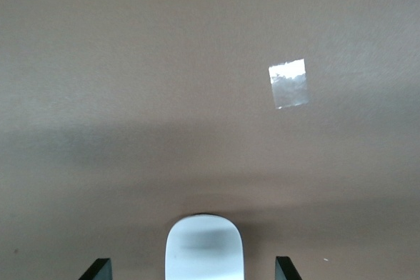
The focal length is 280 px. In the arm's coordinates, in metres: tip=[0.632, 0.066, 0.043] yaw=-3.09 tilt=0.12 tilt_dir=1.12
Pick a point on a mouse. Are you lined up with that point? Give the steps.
Mouse: pixel (204, 269)
Spot straight below the gripper: (201, 230)
Gap right in the picture ≈ 0.003 m
Gap up in the picture ≈ -0.028 m
Picture right, in the arm's axes = (cos(yaw), sin(yaw)) = (cos(-3.09), sin(-3.09)) = (-0.999, -0.052)
Picture up, in the arm's axes = (-sin(yaw), cos(yaw)) = (0.052, -0.999)
Move = gap right · picture right + gap up · picture up = 0.003 · (-0.999, -0.052) + (-0.028) · (0.052, -0.999) = (-0.004, 0.028) m
Goal = tip + move = (0.632, 0.066) + (-0.004, 0.028) = (0.628, 0.094) m
Length of the move = √((-0.004)² + 0.028²) = 0.028 m
Lined up (within 0.02 m)? 0.028 ≥ 0.02, so no
